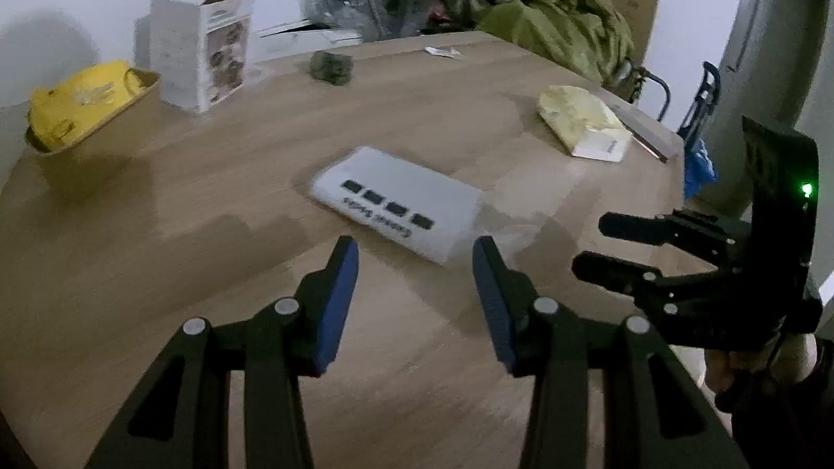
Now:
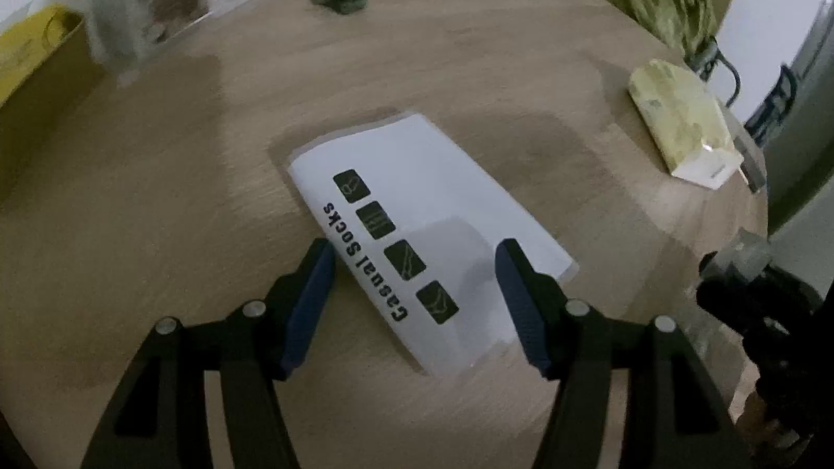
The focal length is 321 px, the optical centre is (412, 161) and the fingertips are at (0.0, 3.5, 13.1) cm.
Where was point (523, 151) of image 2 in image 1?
[461, 152]
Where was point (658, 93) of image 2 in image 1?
[557, 106]
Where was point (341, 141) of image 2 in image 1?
[343, 164]
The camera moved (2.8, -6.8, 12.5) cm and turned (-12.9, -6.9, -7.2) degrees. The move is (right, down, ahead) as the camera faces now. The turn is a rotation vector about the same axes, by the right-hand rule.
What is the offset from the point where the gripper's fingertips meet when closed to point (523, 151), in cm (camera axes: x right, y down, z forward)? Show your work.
Match in image 1: (461, 152)
Lens distortion: small
Without the rotation = (461, 152) rotated by (12.9, 6.9, 7.2) degrees = (509, 86)
Shift in y = 86 - 151 = -65 px
Pixels from centre = 86 - 161 = -75 px
Depth = (focal length * move down - pixels from centre * move ahead) / shift = (321 * (-6.8) - (-75) * 12.5) / (-65) = (-2182.8 - (-937.5)) / (-65) = -1245.3 / (-65) = 19.2 cm
Right of the camera ~ 6.9 cm
Down from the camera ~ -0.6 cm
Offset = (right, down, depth) - fingertips = (6.9, -0.6, 19.2) - (0.0, 3.5, 13.1) = (6.9, -4.1, 6.1) cm
If I closed now, would that point be between the fingertips? no
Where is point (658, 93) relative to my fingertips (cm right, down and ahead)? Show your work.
Match in image 1: (557, 106)
Lens distortion: too large to triangulate
Estimated depth ~ 22.4 cm
Right of the camera ~ 22.4 cm
Down from the camera ~ -6.2 cm
Offset = (right, down, depth) - fingertips = (22.4, -6.2, 22.4) - (0.0, 3.5, 13.1) = (22.4, -9.7, 9.3) cm
If I closed now, would that point be between the fingertips? no
